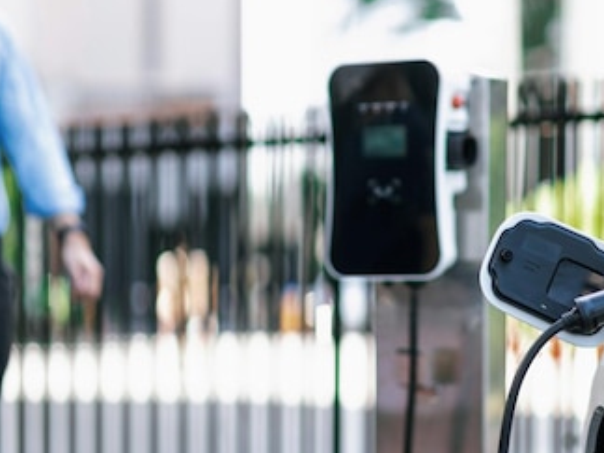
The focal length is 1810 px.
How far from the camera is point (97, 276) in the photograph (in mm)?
5034

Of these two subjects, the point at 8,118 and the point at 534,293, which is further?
the point at 8,118

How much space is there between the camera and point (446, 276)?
448cm

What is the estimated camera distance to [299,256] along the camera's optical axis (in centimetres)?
755

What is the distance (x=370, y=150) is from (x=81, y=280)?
1023 millimetres

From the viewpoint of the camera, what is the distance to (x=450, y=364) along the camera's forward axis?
4.45 meters

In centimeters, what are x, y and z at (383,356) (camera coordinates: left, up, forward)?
(-20, -32, 450)

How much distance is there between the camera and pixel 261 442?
528 inches

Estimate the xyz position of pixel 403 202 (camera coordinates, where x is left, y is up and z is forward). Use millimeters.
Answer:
(-246, 59, 4378)

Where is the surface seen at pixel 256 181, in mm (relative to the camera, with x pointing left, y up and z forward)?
(183, 179, 7275)

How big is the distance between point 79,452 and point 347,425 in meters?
2.15

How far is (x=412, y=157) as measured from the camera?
4.37m

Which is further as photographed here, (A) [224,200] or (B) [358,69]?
(A) [224,200]

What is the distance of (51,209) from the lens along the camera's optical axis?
5131 mm

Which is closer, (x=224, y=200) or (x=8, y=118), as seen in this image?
(x=8, y=118)

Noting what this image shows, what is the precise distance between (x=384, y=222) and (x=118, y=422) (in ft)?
32.0

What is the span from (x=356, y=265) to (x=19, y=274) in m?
4.40

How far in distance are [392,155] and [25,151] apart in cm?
128

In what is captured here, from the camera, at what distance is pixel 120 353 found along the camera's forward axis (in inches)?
322

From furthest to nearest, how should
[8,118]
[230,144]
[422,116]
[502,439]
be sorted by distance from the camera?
[230,144] > [8,118] > [422,116] > [502,439]

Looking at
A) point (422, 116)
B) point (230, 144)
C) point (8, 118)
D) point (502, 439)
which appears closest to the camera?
point (502, 439)

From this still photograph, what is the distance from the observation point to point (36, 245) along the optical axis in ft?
33.3

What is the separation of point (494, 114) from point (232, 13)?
129 ft
